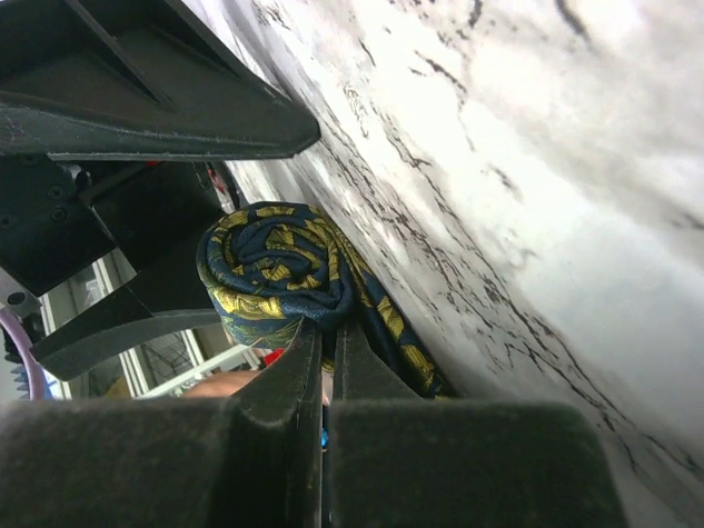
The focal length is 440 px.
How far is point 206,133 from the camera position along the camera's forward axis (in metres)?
0.110

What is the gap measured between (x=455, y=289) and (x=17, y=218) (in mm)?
156

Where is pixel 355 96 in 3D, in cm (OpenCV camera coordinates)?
(0.1, -3.2, 8.3)

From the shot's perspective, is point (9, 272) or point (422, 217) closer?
point (422, 217)

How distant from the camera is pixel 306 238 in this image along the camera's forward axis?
0.144 m

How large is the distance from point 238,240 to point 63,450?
116mm

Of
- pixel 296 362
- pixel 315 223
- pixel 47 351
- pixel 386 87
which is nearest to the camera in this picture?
pixel 386 87

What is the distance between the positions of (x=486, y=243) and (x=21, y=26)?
133 mm

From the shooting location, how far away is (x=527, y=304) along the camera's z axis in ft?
0.208

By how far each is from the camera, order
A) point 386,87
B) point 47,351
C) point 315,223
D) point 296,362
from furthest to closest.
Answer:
point 47,351 > point 315,223 > point 296,362 > point 386,87

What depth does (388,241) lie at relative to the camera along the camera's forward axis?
0.347ft

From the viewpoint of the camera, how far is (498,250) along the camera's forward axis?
64mm

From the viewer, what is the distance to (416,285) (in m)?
0.102

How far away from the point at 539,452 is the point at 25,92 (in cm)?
14.7

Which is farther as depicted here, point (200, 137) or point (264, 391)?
point (200, 137)

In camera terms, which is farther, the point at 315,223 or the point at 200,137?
the point at 315,223

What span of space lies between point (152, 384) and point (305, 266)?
244.1 centimetres

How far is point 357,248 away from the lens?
0.134 metres

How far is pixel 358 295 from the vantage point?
132 millimetres

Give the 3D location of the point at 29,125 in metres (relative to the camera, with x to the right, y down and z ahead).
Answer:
(-0.079, -0.034, 0.106)

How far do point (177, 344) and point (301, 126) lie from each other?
252.7 cm

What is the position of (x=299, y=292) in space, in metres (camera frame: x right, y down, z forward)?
(-0.015, 0.008, 0.127)

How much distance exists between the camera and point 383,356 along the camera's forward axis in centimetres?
12.4
